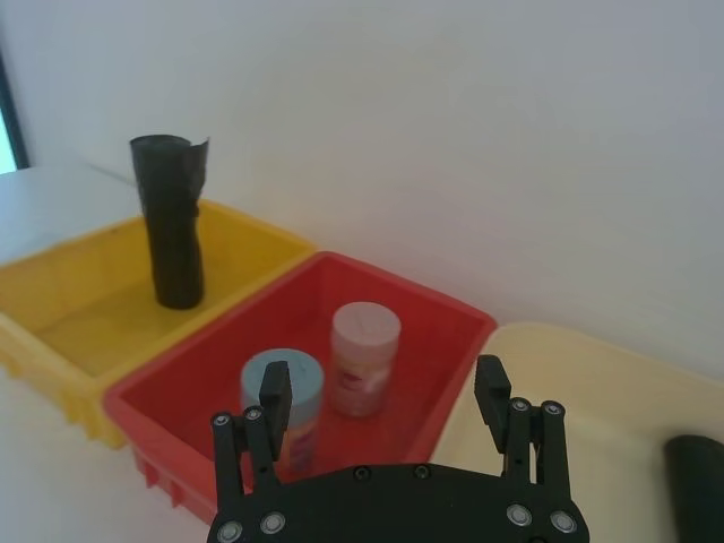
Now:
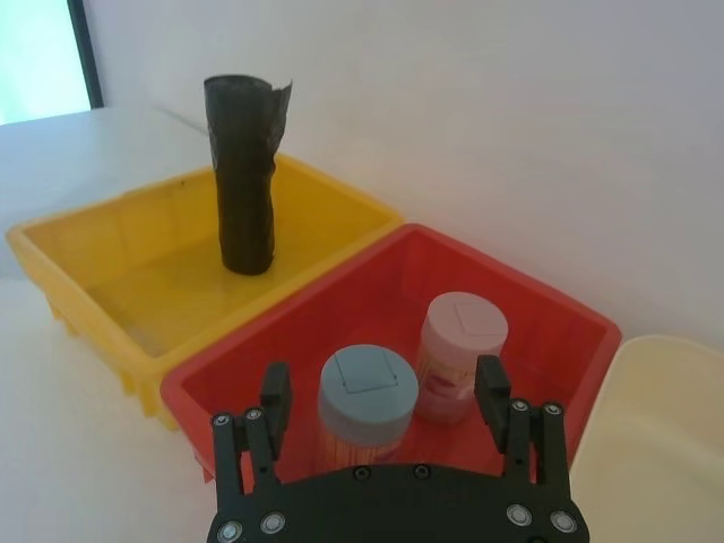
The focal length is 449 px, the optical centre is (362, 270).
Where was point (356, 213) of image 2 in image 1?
[276, 246]
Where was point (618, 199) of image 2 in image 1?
[487, 218]
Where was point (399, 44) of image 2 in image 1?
[302, 102]
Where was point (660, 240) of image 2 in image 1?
[522, 248]
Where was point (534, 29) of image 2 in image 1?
[405, 88]
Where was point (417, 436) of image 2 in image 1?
[337, 428]
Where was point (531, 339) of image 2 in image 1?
[430, 339]
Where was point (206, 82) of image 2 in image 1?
[131, 142]
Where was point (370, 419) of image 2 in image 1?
hidden
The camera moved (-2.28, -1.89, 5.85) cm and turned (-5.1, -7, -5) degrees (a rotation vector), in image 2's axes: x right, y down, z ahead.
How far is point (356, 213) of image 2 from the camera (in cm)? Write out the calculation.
In image 1: (276, 246)
Lens distortion: small
Without the rotation = (276, 246) rotated by (5.1, 7, 5) degrees = (335, 201)
Disparity in x = 335 − 356 = -21 px
Pixels from centre = 335 − 362 = -27 px
Depth = (focal length × move right − pixels from centre × move ahead) ÷ disparity = (449 × (-2.28) − (-27) × 5.85) ÷ (-21) = (-1023.72 − (-157.95)) ÷ (-21) = -865.77 ÷ (-21) = 41.2 cm
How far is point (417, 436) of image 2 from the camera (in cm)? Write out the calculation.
In image 1: (337, 428)
Lens distortion: small
Without the rotation = (337, 428) rotated by (5.1, 7, 5) degrees = (380, 384)
Disparity in y = 384 − 436 = -52 px
Pixels from centre = 384 − 270 = 114 px
Depth = (focal length × move down − pixels from centre × move ahead) ÷ disparity = (449 × (-1.89) − 114 × 5.85) ÷ (-52) = (-848.61 − 666.9) ÷ (-52) = -1515.51 ÷ (-52) = 29.1 cm
